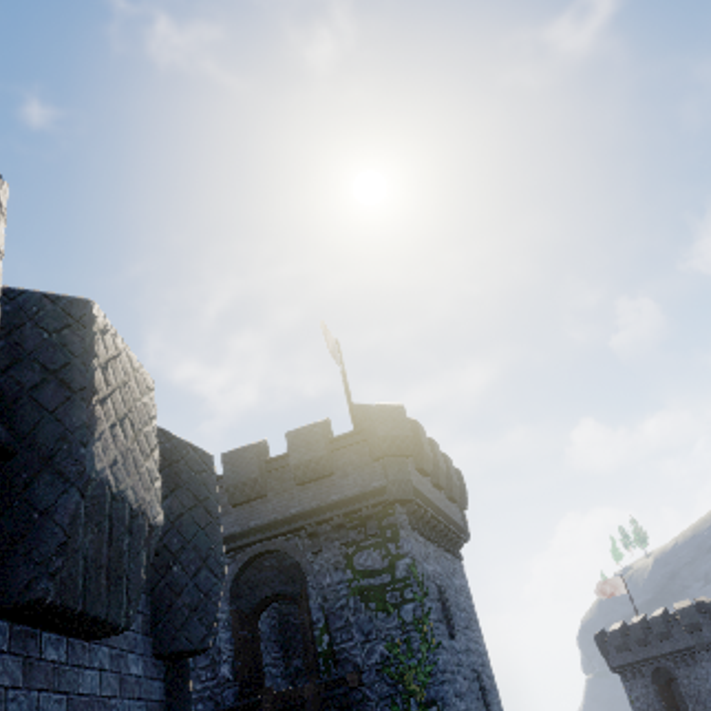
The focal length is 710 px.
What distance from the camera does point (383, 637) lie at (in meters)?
23.1

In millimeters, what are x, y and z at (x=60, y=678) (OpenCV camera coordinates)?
(-1745, 1864, 4526)

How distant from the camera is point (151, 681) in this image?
6158 millimetres

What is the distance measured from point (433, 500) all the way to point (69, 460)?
81.0ft

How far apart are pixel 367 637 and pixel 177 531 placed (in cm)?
1781

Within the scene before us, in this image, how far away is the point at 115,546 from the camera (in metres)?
4.60

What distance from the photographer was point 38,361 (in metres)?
4.44

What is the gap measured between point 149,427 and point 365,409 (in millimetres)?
19761

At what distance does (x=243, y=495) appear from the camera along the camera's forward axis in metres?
25.3

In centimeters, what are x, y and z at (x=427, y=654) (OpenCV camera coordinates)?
(211, 860, 2258)

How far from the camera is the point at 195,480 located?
7.28 meters

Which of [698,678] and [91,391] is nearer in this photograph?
[91,391]

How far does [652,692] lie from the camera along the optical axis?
6469cm

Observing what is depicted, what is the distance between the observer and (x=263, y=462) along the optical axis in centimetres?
2591

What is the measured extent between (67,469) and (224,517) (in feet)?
73.0

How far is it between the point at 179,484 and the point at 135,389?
2146mm

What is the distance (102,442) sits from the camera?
4.34 metres

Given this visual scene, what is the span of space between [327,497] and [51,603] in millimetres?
20984

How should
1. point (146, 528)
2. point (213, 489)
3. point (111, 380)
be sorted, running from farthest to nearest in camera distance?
point (213, 489) > point (146, 528) > point (111, 380)

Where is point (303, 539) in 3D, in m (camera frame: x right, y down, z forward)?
(-1.75, 5.96, 24.97)

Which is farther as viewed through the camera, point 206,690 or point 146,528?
point 206,690

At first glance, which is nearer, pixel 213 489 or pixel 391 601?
pixel 213 489

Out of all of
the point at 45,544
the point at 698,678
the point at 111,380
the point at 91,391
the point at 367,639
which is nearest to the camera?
the point at 45,544
